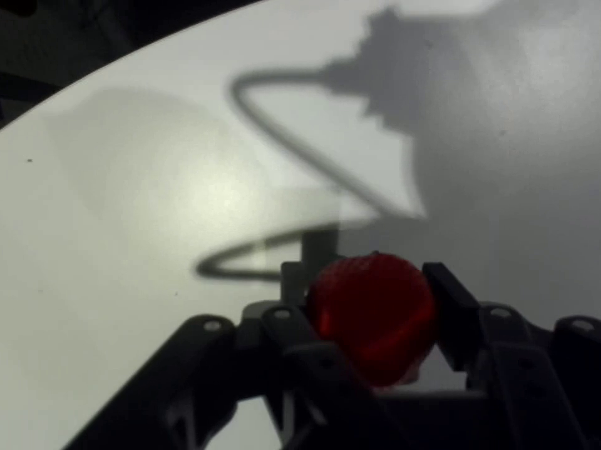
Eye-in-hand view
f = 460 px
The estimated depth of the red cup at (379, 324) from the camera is 13.6 cm.
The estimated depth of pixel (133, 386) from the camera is 9.4 cm.
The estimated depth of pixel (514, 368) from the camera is 9.7 cm.
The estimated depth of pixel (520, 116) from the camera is 19.6 cm.
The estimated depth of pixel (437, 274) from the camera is 15.7 cm.
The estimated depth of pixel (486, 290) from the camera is 21.1 cm.
